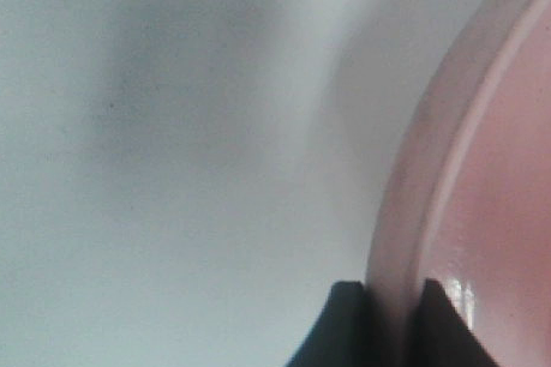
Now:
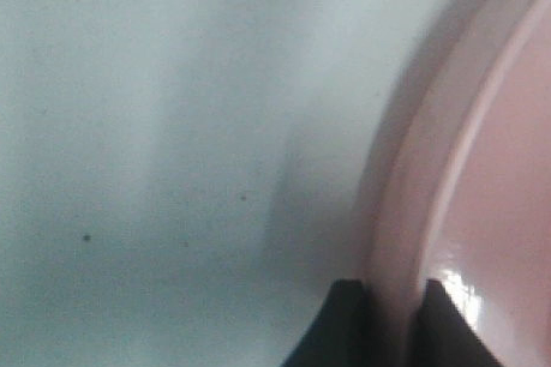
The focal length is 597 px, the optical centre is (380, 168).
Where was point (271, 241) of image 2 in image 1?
[120, 138]
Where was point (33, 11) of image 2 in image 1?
out of view
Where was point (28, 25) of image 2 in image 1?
out of view
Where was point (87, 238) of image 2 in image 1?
out of view
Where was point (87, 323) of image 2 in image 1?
out of view
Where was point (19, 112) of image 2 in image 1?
out of view
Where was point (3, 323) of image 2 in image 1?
out of view
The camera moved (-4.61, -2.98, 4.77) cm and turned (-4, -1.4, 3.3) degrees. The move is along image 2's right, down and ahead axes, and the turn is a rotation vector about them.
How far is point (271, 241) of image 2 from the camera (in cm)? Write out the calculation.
Match in image 1: (120, 138)
Lens distortion: small
Without the rotation = (120, 138) rotated by (4, 1.4, -3.3) degrees = (133, 111)
Shift in x = 133 - 271 = -138 px
Pixels from centre = 133 - 380 = -247 px
Depth = (focal length * move right - pixels from centre * move ahead) / shift = (597 * (-4.61) - (-247) * 4.77) / (-138) = (-2752.17 - (-1178.19)) / (-138) = -1573.98 / (-138) = 11.4 cm
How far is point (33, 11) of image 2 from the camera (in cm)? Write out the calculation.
Match in image 1: out of view, so can't triangulate
Depth ~ 8.6 cm
